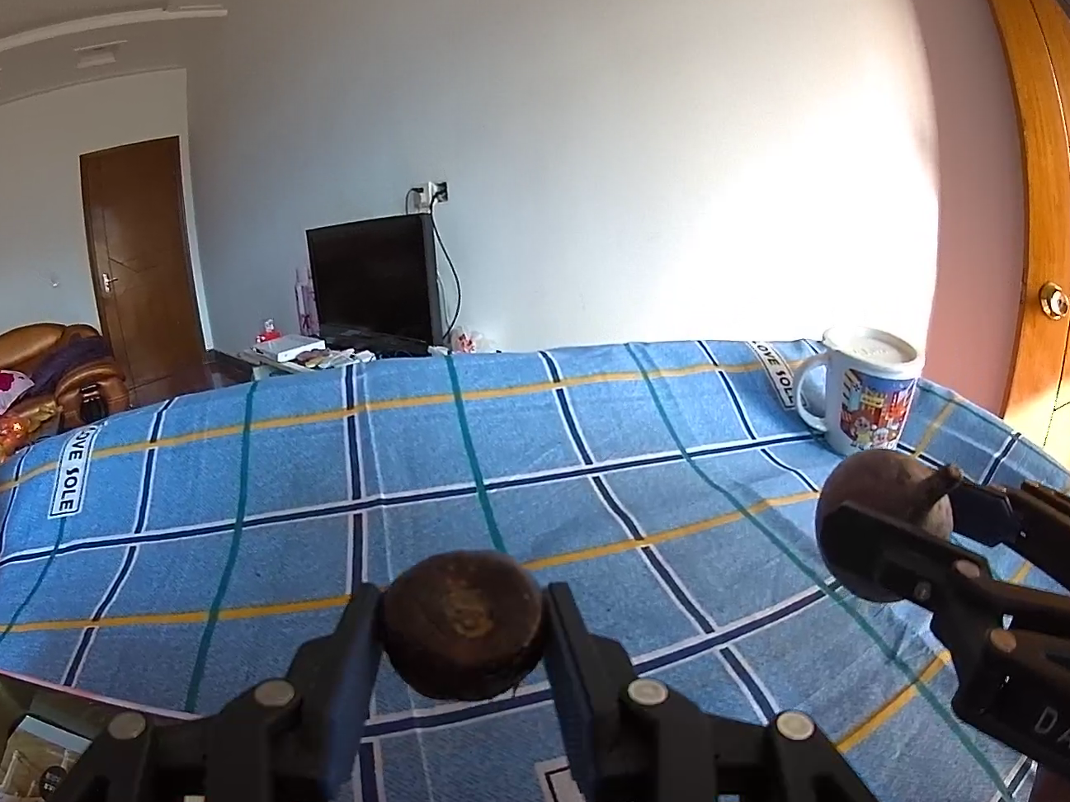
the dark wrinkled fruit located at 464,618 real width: 34 mm.
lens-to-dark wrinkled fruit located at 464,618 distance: 103 mm.
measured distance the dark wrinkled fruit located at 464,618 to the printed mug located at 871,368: 378 mm.
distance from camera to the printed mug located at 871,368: 285 mm.
